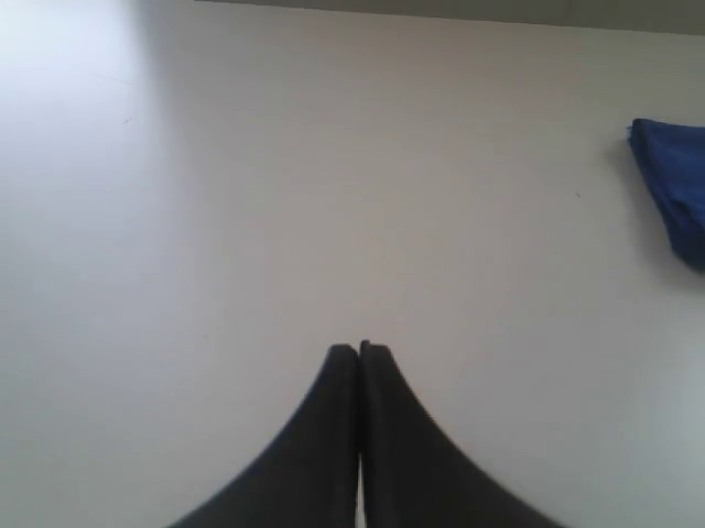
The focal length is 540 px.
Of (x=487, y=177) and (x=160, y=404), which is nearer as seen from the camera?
(x=160, y=404)

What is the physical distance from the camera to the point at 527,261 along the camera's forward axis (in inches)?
13.47

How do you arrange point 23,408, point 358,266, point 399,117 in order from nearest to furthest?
point 23,408 < point 358,266 < point 399,117

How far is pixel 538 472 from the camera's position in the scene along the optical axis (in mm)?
235

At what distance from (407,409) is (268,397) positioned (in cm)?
18.4

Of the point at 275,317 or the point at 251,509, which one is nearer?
the point at 251,509

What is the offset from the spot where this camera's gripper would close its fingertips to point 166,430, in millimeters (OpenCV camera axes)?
(-84, 54, 125)

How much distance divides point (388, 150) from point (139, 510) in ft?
1.017

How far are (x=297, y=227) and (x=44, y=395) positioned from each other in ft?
0.561

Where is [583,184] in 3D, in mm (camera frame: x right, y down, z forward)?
(176, -42, 413)

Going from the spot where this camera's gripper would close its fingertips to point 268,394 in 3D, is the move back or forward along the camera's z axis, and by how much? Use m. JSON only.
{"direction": "forward", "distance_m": 0.141}

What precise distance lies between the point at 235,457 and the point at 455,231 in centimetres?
20.1

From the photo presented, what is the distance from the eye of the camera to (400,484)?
68mm

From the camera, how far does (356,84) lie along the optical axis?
21.26 inches

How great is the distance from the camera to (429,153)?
0.441 metres

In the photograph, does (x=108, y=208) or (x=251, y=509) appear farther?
(x=108, y=208)

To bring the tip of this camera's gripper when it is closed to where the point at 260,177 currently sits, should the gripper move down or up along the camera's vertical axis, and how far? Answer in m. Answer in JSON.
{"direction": "up", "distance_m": 0.078}

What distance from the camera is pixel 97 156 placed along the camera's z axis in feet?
1.370

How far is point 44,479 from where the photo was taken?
226mm

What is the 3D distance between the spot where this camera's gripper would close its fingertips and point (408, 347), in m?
0.171

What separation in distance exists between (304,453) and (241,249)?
0.901ft

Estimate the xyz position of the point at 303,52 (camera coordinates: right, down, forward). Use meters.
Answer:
(-0.052, -0.207, 0.600)

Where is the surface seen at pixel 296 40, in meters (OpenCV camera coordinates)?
(-0.062, -0.231, 0.630)

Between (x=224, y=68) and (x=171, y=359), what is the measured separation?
371mm

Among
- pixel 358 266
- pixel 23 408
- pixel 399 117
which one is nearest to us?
pixel 23 408

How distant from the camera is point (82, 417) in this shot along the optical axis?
0.816ft

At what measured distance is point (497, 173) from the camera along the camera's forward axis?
0.421 m
